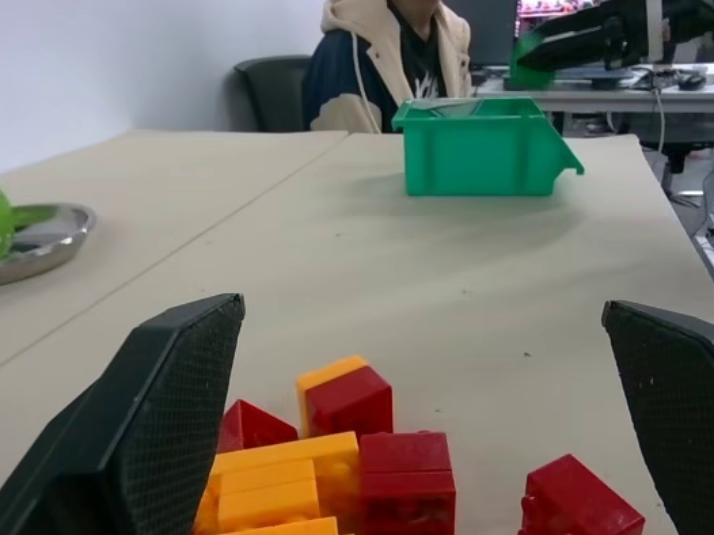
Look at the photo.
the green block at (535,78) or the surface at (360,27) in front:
The green block at (535,78)
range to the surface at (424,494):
17.0 cm
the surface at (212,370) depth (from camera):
8.7 cm
